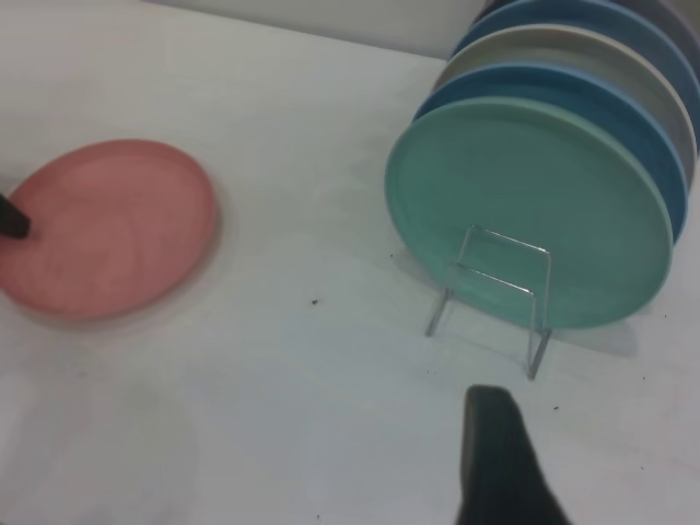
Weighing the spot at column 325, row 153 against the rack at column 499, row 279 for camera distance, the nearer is the rack at column 499, row 279.
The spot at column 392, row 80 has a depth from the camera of 718 mm.
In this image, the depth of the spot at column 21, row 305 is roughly 564 mm.
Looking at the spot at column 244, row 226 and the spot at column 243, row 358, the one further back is the spot at column 244, row 226.
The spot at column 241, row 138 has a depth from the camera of 684 mm.
